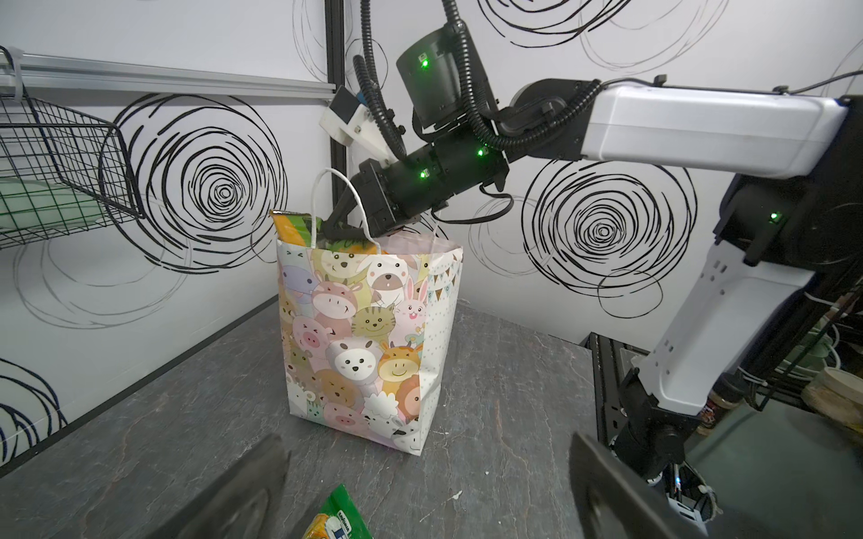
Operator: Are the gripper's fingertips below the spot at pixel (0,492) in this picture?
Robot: Nope
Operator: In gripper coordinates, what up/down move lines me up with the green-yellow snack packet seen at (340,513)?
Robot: Down by 29.6cm
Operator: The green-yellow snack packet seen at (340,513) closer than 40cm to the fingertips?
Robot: Yep
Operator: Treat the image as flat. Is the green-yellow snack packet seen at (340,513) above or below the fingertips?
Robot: Below
